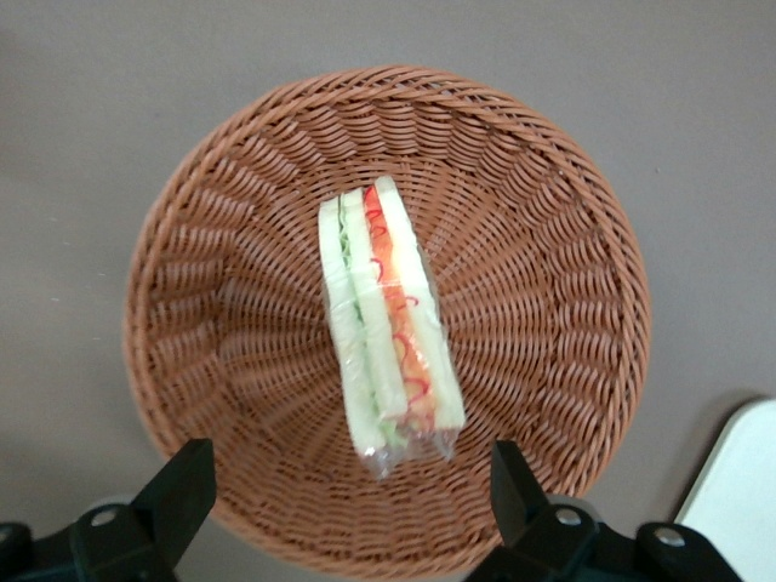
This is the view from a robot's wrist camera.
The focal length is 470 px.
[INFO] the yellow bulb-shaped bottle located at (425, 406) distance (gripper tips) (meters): No yellow bulb-shaped bottle in this image.
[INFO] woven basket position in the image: (569, 304)
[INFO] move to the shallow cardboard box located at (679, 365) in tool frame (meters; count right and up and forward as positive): Not found.
